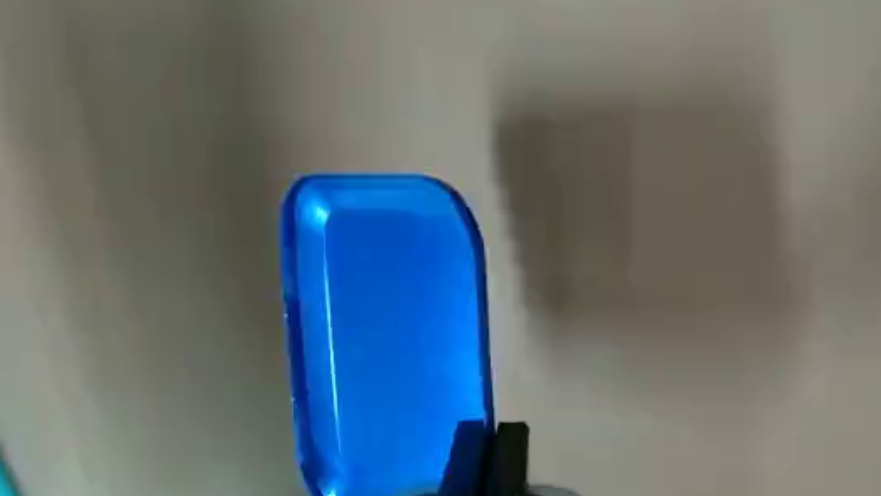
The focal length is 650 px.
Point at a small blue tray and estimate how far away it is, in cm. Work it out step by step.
Location: (384, 261)
Edge pixels: (290, 354), (488, 344)
Apparent size = √((488 − 290)² + (354 − 344)²) = 198 px
True size ≈ 5.2 cm
Distance = focal length × true size / apparent size = 650 × 5.2 / 198 = 17.1 cm
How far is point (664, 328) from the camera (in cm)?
20.7
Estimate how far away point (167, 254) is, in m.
0.375
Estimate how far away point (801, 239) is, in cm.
17.6
